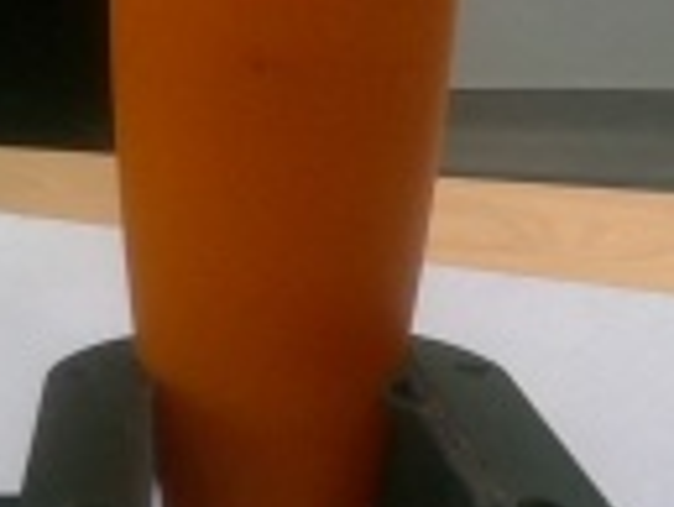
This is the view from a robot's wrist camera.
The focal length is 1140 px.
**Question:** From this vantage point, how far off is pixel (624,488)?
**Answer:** around 34.2 cm

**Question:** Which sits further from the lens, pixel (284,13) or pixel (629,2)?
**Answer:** pixel (629,2)

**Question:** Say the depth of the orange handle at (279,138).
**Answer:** around 8.4 cm

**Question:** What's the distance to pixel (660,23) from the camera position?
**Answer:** around 158.3 cm

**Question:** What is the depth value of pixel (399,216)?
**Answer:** around 9.0 cm

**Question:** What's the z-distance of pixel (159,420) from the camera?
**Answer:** around 9.4 cm

